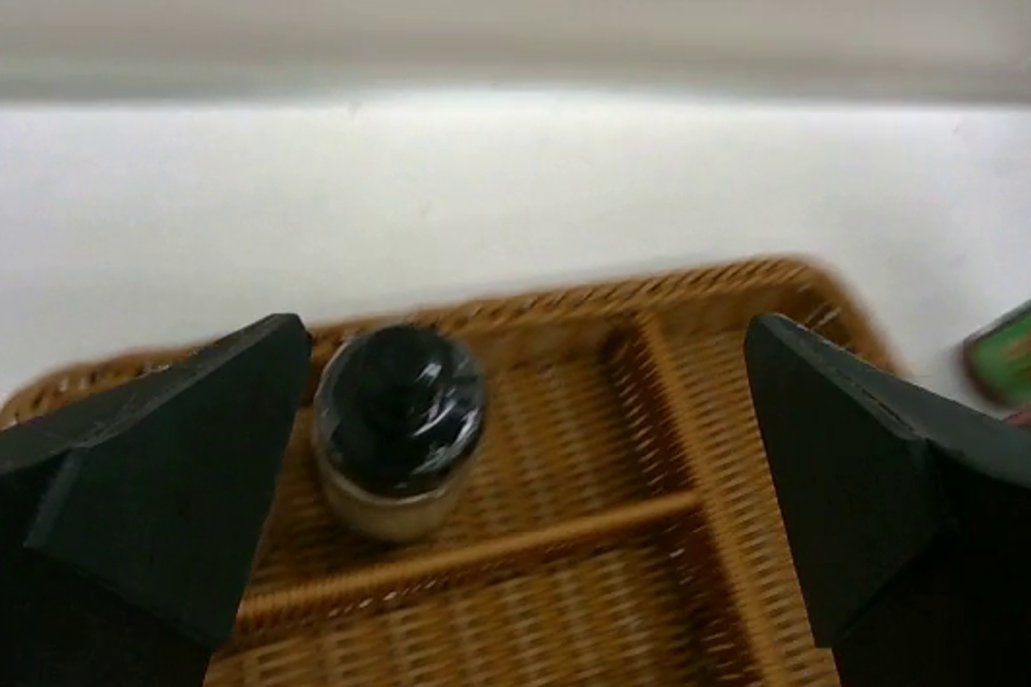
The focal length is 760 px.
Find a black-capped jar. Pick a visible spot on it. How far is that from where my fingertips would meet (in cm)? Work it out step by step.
Where the fingertips would meet: at (522, 333), depth ≈ 14.9 cm
Black-capped jar: at (399, 397), depth ≈ 25.1 cm
Forward = object depth - fingertip depth = 25.1 - 14.9 = 10.2 cm
Right of the fingertips ≈ -4.4 cm
Down from the fingertips ≈ 3.3 cm
Total distance = √(forward² + right² + down²) = √(10.2² + (-4.4)² + 3.3²) = 11.6 cm
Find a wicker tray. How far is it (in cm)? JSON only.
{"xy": [610, 558], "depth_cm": 35.0}
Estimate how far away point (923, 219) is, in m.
0.526
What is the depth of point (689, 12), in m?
0.507
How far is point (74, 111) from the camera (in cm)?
41.7
